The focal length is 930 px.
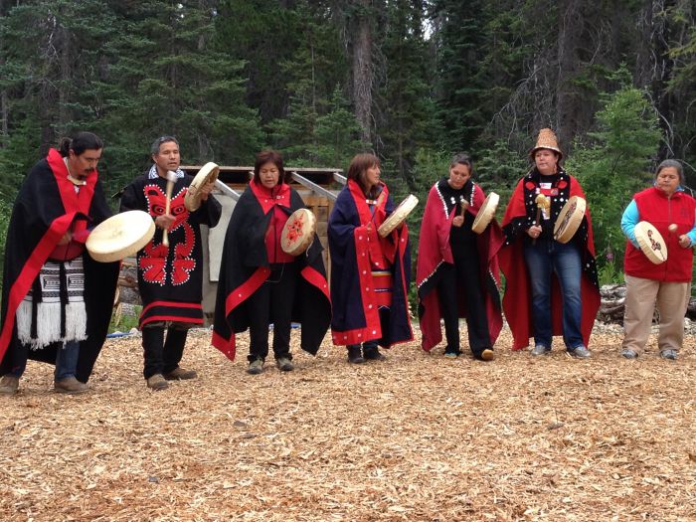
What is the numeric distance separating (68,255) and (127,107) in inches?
607

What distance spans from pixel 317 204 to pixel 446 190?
4.68m

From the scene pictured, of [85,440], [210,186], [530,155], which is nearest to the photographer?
[85,440]

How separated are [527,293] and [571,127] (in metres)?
13.3

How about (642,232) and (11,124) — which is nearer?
(642,232)

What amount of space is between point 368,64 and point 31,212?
16612 millimetres

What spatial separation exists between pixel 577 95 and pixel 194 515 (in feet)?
56.3

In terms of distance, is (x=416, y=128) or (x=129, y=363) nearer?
(x=129, y=363)

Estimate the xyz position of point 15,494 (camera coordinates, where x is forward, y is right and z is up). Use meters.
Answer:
(4.15, -1.49, -1.05)

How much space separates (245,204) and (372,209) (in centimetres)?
105

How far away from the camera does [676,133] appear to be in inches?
780

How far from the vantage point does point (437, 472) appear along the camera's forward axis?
4305 millimetres

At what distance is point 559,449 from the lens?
4.67 meters

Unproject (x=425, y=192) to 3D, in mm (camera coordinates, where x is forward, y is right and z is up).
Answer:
(19625, 1631, 1452)

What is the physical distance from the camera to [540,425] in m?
5.07

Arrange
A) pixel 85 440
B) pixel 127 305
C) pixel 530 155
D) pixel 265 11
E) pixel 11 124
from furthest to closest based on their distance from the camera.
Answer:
pixel 11 124 → pixel 265 11 → pixel 127 305 → pixel 530 155 → pixel 85 440

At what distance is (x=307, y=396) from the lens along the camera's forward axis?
5809 millimetres

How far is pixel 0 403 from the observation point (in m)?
5.92

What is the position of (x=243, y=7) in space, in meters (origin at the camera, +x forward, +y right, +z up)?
(22.86, -2.59, 6.25)

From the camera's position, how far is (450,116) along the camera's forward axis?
2431 centimetres

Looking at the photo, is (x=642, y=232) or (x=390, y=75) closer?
(x=642, y=232)

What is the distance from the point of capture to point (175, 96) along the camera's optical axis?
69.1 ft

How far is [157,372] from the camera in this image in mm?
6441
